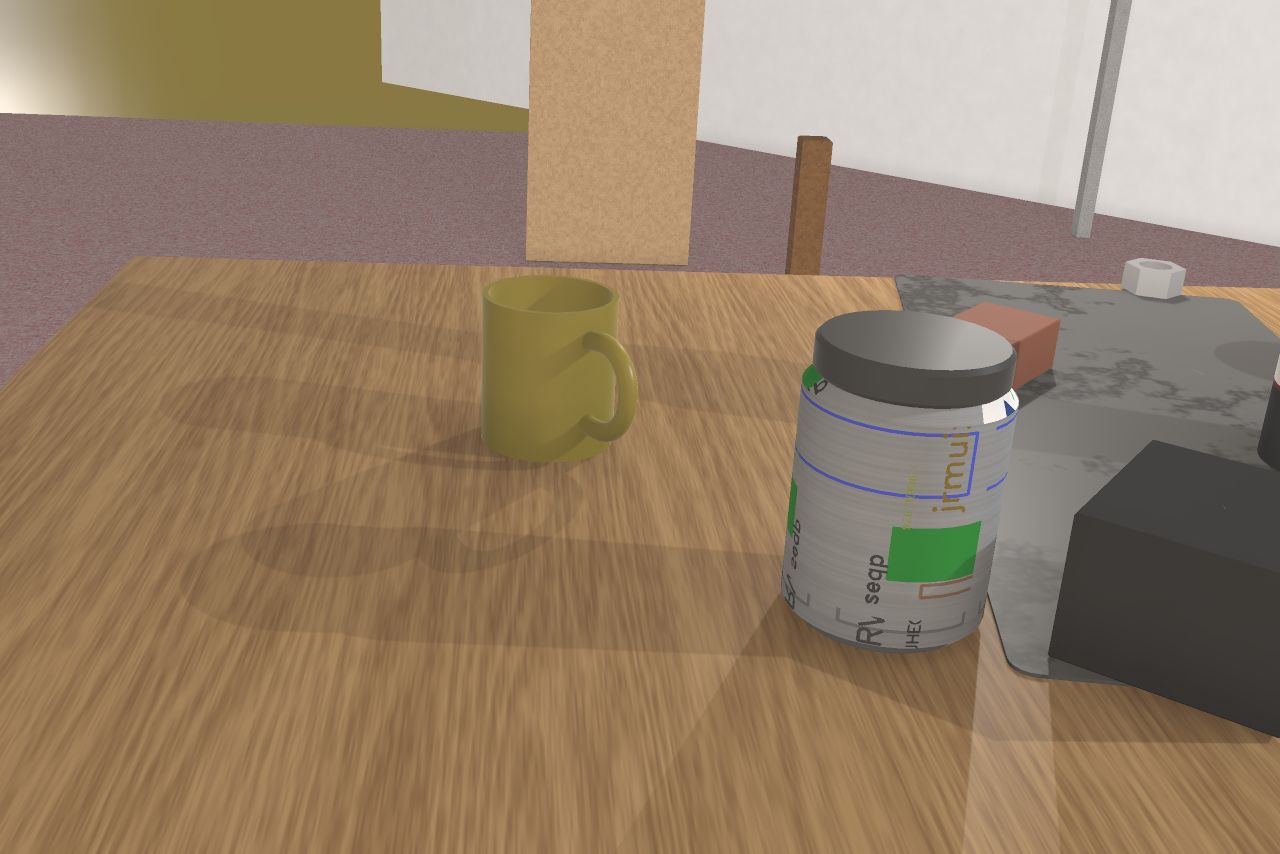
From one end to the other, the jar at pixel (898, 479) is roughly 13.4cm.
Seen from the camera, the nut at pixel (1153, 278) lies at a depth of 102.7cm.
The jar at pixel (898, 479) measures 8.0cm across.
